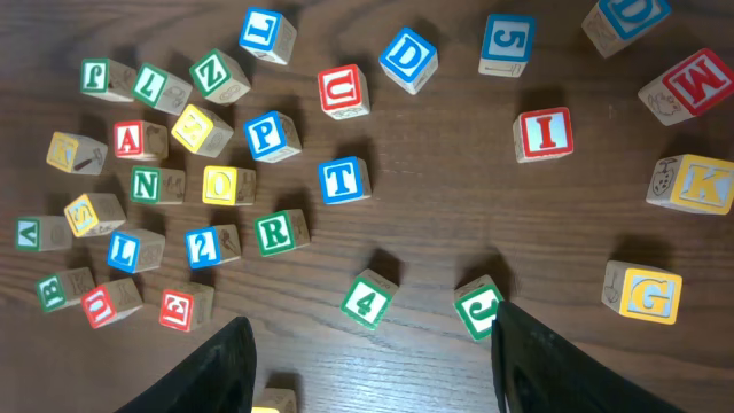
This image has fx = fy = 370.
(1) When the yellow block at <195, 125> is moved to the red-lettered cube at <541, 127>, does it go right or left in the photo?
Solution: Right.
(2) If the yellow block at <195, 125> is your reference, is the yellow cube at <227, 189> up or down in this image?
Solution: Down.
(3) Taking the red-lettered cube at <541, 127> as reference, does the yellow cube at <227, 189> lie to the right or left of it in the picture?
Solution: Left.
